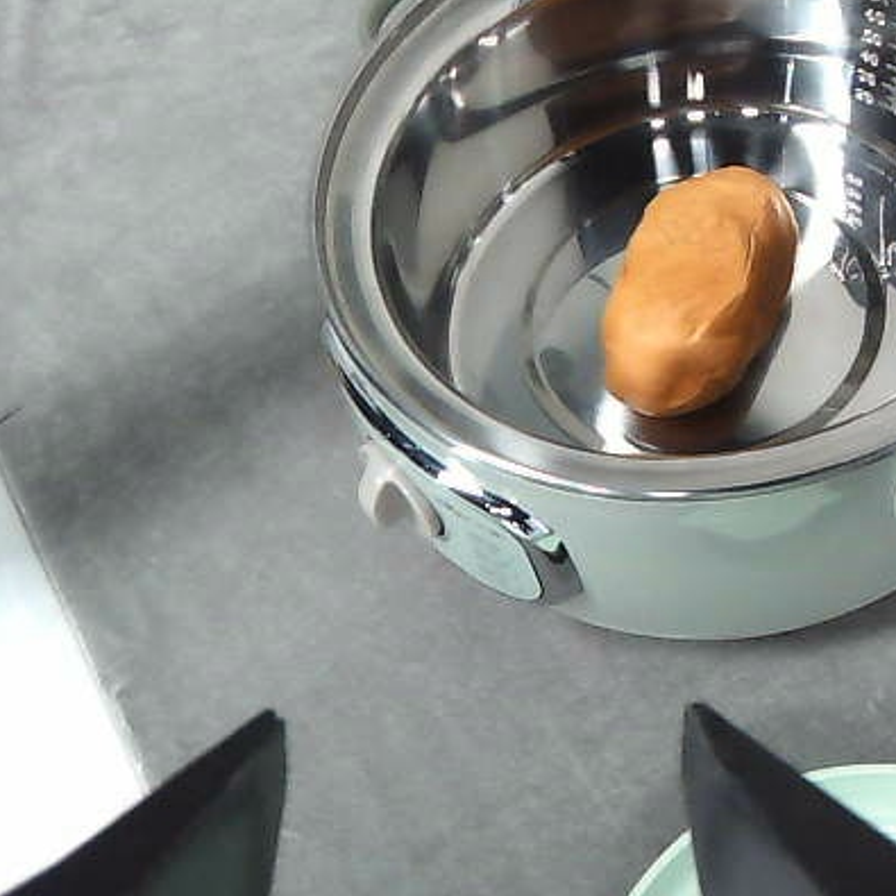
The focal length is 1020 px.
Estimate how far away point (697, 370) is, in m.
0.331
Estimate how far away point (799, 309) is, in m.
0.388
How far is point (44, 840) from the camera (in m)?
0.405
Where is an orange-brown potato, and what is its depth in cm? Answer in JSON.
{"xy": [695, 307], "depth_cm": 32.5}
